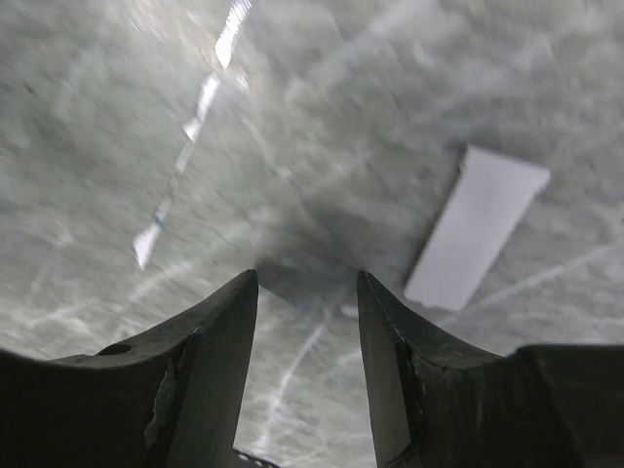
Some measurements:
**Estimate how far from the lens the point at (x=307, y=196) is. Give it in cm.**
Close to 13.4 cm.

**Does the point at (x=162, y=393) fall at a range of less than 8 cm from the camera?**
Yep

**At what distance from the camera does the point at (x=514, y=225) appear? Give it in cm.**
About 13.2 cm.

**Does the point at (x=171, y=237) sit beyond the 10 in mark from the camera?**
Nope

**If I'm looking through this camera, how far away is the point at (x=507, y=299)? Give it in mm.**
I'd say 149 mm.

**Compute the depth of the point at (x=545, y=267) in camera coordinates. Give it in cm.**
It's roughly 13.9 cm from the lens.

